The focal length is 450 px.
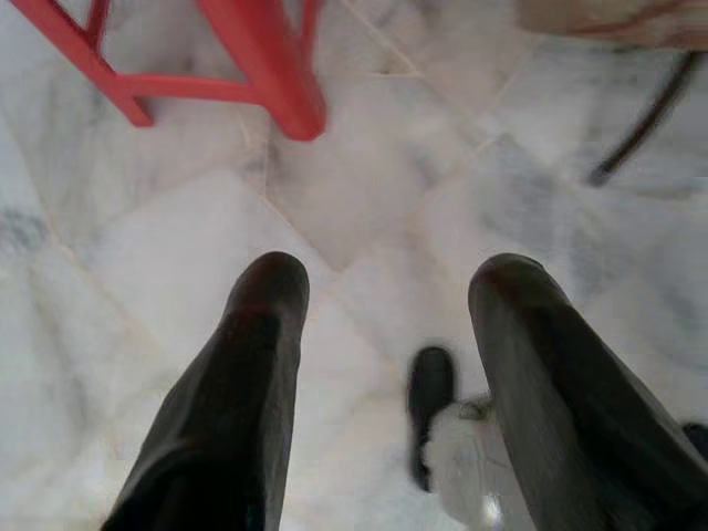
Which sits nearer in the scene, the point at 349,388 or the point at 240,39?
the point at 240,39

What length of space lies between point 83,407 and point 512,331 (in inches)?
31.45

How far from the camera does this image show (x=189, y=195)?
71.6 cm

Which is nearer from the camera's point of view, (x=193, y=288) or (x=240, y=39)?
(x=240, y=39)

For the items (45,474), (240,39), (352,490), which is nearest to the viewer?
(240,39)

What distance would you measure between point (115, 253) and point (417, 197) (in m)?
0.49

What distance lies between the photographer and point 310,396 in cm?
66.1

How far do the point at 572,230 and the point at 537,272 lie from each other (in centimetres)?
62.8

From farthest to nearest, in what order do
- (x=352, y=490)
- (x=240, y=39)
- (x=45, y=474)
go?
(x=45, y=474)
(x=352, y=490)
(x=240, y=39)

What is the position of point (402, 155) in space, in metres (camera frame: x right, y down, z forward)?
(0.072, -0.166, 0.686)

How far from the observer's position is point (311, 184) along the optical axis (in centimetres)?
69.5

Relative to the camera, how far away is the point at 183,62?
2.461ft

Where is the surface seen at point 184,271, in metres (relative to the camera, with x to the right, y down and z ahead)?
(-0.269, 0.013, 0.704)

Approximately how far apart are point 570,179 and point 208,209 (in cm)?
55.5

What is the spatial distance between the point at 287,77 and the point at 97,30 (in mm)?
309

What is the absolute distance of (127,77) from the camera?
0.61 meters

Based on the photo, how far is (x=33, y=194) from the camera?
0.75m

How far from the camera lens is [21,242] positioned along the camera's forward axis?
74.2 cm

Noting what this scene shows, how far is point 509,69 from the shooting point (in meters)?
0.69

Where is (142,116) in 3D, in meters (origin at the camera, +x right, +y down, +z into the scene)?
(-0.338, -0.233, 0.708)

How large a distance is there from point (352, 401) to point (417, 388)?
0.10m

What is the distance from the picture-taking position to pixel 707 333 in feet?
2.03
